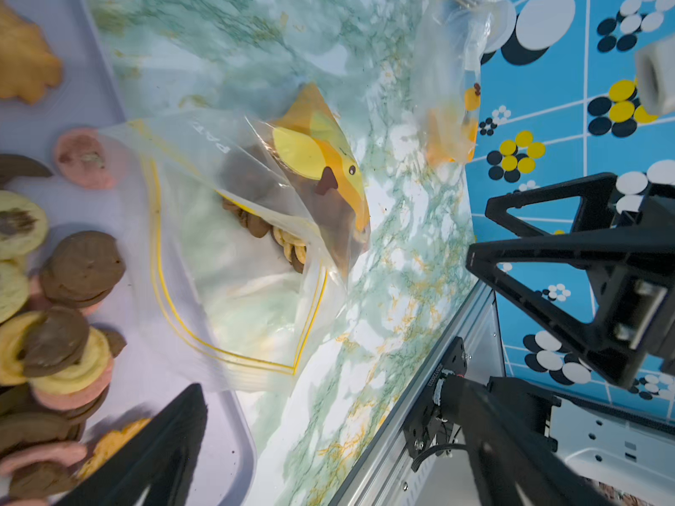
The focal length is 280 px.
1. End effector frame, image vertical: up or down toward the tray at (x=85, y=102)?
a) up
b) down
a) up
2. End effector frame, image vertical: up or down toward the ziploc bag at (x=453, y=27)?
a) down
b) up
b) up
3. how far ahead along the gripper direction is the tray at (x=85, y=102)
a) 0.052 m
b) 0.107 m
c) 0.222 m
b) 0.107 m
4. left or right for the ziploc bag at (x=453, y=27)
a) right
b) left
a) right
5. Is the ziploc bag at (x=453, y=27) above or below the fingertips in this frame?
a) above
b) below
a) above
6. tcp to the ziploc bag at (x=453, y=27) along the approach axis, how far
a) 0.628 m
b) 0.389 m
b) 0.389 m
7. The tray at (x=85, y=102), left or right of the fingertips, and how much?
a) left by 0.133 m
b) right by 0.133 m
a) left by 0.133 m
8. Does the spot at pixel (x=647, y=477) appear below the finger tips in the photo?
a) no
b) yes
b) yes
